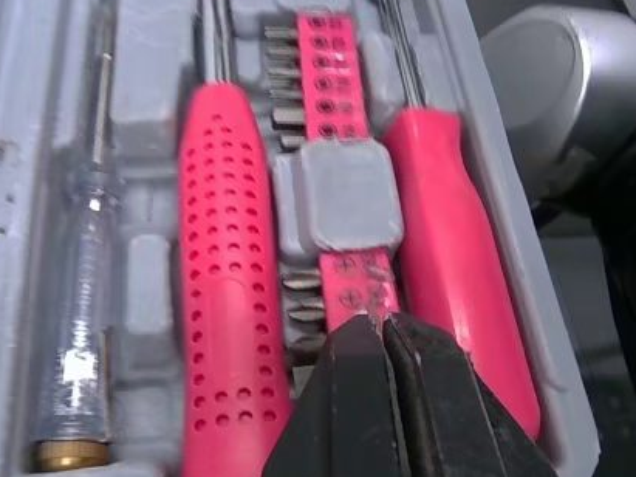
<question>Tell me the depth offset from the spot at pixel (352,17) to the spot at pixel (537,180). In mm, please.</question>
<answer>about 130 mm</answer>
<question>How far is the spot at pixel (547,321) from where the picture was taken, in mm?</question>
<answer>about 138 mm</answer>
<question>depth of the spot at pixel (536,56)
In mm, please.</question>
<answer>about 310 mm</answer>
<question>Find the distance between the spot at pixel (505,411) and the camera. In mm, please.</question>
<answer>about 70 mm</answer>
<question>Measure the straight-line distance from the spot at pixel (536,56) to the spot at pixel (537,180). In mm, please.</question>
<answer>about 62 mm</answer>
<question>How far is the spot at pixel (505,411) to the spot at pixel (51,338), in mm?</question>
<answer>about 93 mm</answer>
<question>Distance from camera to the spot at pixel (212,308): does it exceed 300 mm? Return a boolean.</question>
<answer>false</answer>
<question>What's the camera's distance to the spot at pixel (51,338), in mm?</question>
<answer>about 124 mm</answer>
